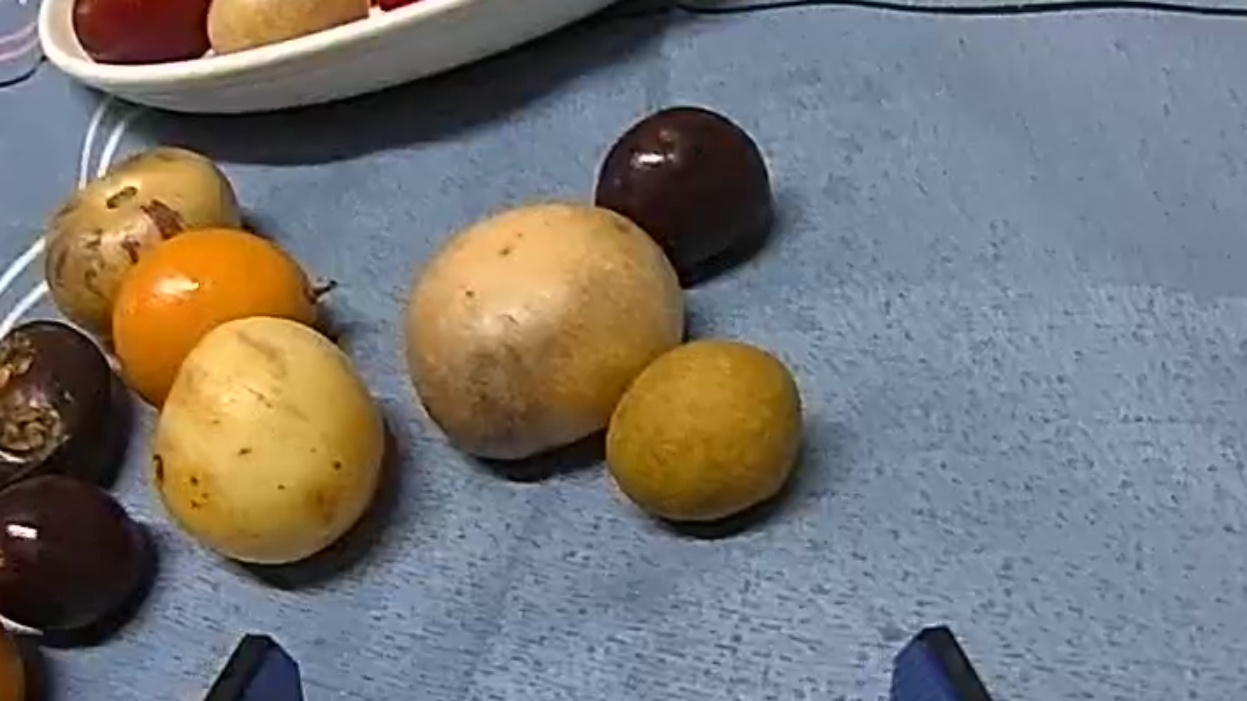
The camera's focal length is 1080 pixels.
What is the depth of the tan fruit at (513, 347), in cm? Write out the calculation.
Actual size ≈ 4.3 cm
Opposite edges: (442, 429), (626, 219)
Size in the image = sqrt((626 - 442)^2 + (429 - 219)^2) = 279 px
Distance = focal length * actual size / size in the image = 1080 * 4.3 / 279 = 16.6 cm
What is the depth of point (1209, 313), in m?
0.16
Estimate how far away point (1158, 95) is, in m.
0.19
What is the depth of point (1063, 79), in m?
0.20
